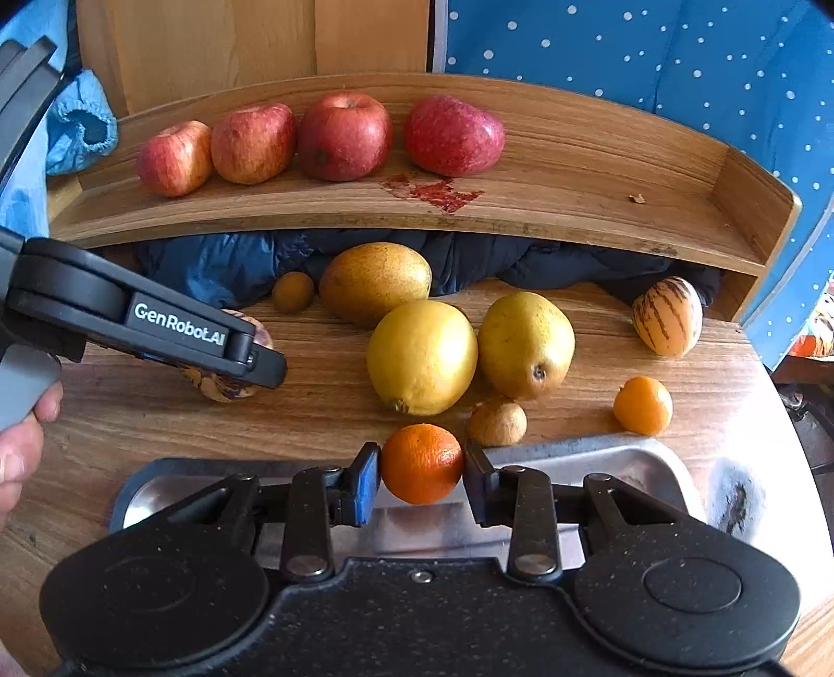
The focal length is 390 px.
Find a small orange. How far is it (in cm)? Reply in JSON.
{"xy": [421, 459], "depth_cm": 12.4}
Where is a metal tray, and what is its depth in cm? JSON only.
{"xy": [441, 529], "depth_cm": 17.2}
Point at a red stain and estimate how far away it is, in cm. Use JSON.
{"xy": [438, 193], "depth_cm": 24.5}
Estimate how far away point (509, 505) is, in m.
0.10
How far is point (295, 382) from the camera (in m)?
0.23
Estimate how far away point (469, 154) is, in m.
0.23
